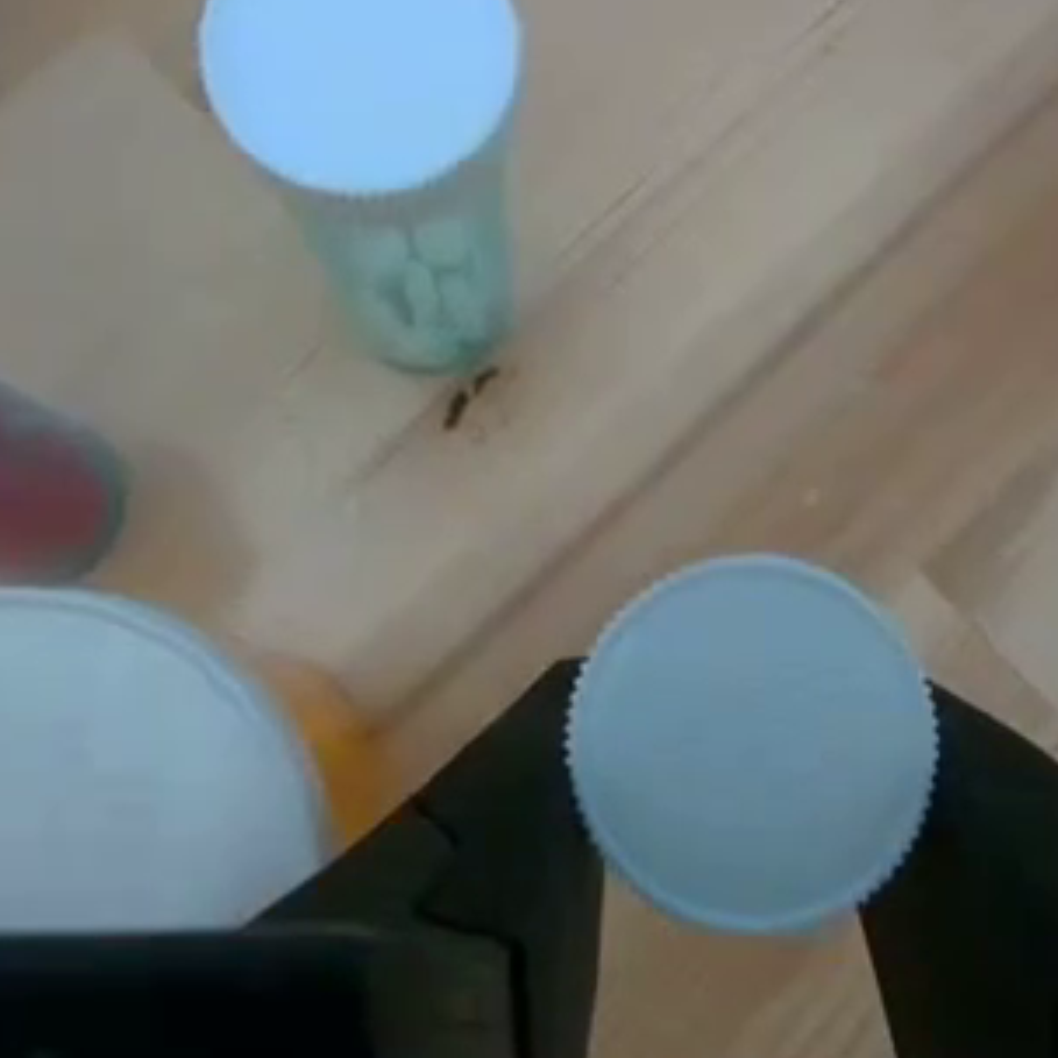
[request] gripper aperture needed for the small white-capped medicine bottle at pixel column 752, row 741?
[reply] 0.026 metres.
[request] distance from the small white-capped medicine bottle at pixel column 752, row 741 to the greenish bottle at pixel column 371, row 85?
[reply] 0.058 metres.
